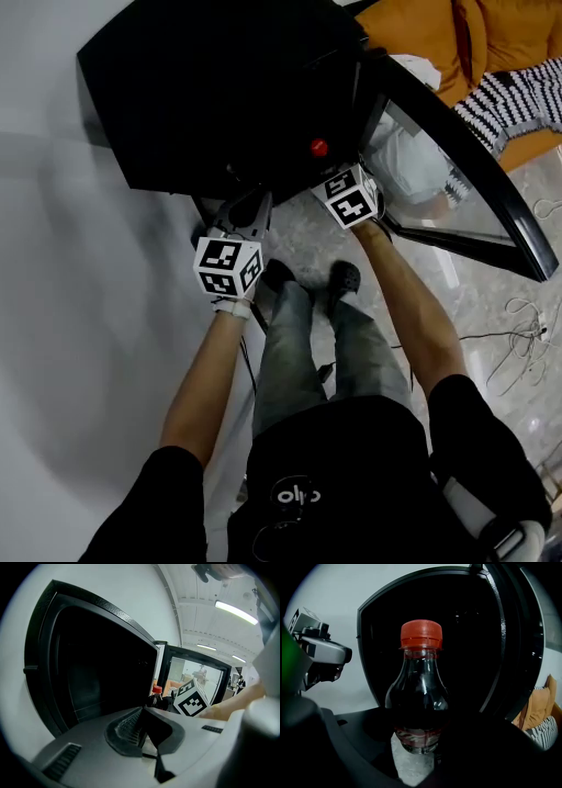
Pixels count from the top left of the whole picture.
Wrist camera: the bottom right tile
**At what distance from the camera does the spot at (364, 664) appear? (in cm)**
18.7

